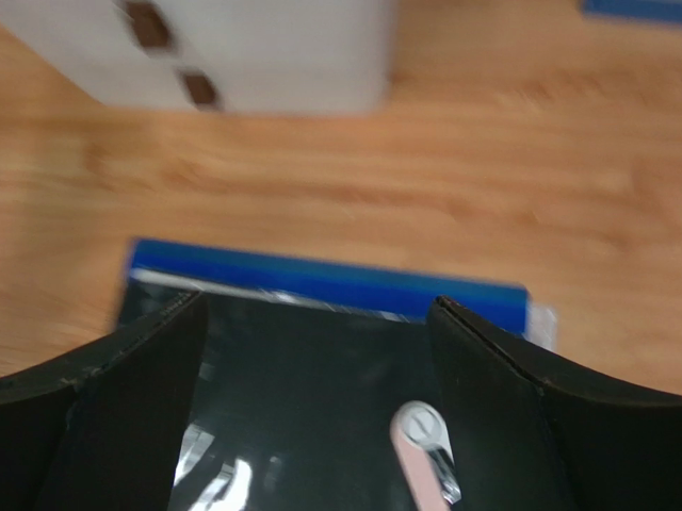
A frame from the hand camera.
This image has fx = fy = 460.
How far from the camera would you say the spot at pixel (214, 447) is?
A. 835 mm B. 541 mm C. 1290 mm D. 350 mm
D.
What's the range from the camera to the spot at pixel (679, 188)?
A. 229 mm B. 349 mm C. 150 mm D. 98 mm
B.
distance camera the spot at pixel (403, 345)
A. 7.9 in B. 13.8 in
B.
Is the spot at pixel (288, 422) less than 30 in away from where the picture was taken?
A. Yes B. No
A.
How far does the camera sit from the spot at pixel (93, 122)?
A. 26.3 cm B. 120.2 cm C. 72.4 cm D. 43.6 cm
D.
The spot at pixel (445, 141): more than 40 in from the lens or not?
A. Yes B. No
B.
